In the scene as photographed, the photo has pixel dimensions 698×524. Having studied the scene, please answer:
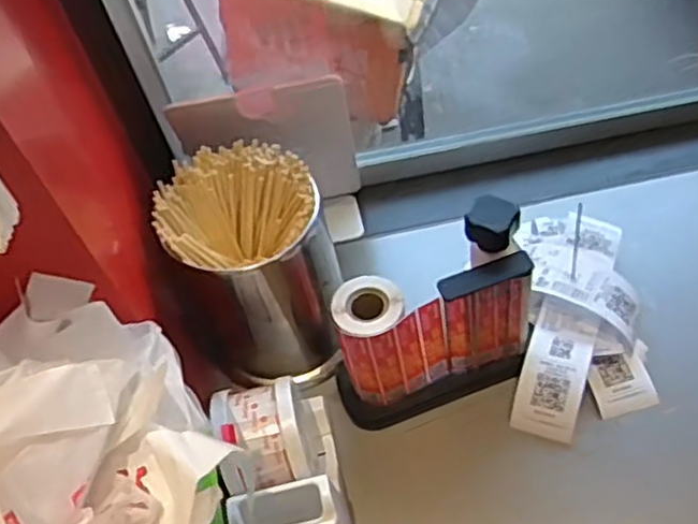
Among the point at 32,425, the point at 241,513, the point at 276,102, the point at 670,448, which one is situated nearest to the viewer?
the point at 32,425

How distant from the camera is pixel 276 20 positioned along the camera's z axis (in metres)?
1.582

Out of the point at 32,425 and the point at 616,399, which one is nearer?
the point at 32,425

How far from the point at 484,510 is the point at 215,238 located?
13.49 inches

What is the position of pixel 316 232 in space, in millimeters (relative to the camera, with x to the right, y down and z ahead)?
(-24, -20, 597)

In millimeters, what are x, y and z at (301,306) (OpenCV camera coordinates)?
(-39, 42, 633)

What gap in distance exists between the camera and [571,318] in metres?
0.638

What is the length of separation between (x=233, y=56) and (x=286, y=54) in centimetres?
12.3

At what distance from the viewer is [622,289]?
0.630 metres

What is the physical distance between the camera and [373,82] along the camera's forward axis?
1.602m

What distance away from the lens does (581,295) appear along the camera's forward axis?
0.628m

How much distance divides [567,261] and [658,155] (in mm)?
275

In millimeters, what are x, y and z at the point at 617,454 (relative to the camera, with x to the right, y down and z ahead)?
(237, 169, 589)

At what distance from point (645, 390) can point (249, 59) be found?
1.253 meters

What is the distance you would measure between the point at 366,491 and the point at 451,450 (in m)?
0.093

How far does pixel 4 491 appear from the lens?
1.101ft

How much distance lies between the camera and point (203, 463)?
378 millimetres

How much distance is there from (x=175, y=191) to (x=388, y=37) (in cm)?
101.3

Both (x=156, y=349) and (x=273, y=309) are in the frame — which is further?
(x=273, y=309)

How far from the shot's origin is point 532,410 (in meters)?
0.599

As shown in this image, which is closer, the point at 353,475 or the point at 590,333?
the point at 590,333

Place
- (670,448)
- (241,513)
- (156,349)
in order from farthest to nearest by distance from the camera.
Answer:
(670,448), (241,513), (156,349)

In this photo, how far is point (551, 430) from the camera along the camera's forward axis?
1.945 ft
